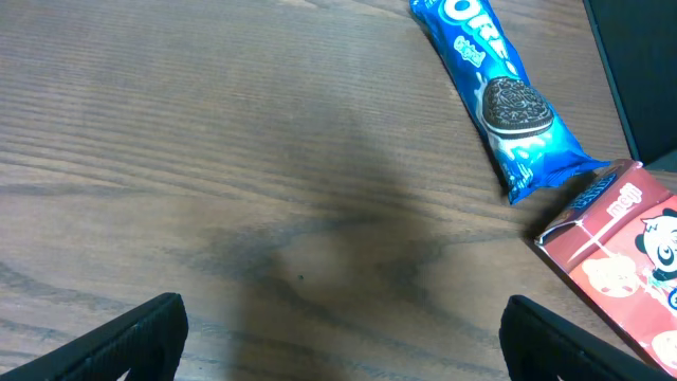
- Which direction and how far sideways to align the fingertips with the red packet seen at (609, 238)? Measure in centimeters. No need to be exact. Format: JSON Count right as positive.
- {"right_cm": 14}
- Which direction and how far sideways to align the fingertips with the blue packet seen at (540, 153)? Measure in centimeters. No need to be exact. Format: JSON Positive means right.
- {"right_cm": 12}
- Camera distance of the blue packet seen at (540, 153)? Measure in centimeters. No need to be exact. Format: JSON
- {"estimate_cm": 20}
